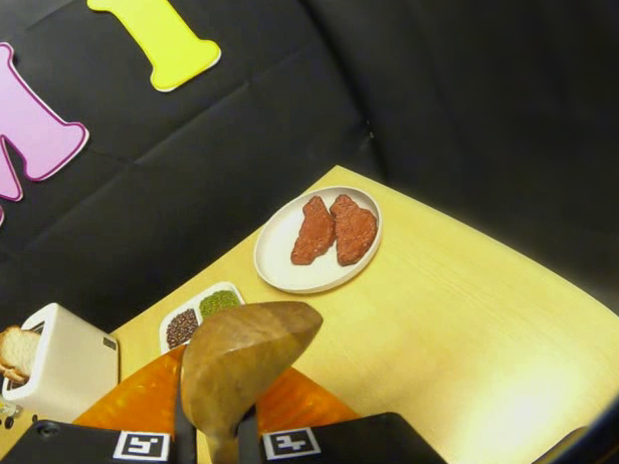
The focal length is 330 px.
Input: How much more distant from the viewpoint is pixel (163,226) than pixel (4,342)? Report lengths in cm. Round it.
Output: Roughly 33 cm farther from the camera.
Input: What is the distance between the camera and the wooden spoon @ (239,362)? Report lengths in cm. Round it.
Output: Maybe 8 cm.
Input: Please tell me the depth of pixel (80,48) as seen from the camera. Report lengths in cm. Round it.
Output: Somewhere near 39 cm.
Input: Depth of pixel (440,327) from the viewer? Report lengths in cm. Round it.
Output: 32 cm.
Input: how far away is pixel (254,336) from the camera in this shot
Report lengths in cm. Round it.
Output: About 8 cm.
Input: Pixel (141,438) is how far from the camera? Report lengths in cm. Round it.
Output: The depth is 6 cm.
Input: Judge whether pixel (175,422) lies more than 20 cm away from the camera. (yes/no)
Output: No.
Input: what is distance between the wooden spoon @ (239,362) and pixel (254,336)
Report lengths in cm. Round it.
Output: About 1 cm, straight-line.
